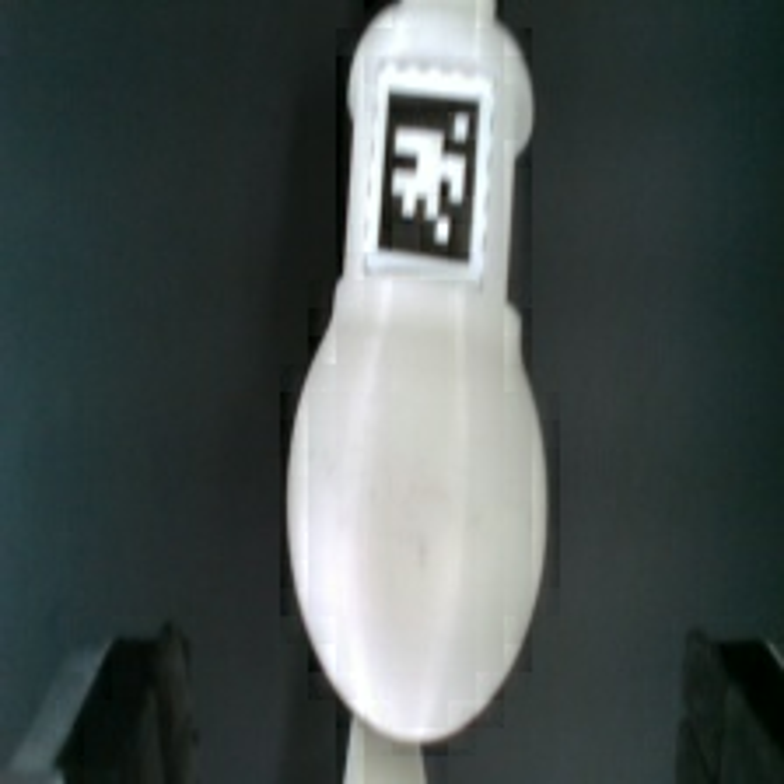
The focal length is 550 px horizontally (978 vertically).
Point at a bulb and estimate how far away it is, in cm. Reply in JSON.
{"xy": [421, 474], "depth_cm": 10.6}
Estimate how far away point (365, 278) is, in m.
0.118
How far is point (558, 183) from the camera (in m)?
0.162
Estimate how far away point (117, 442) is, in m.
0.156
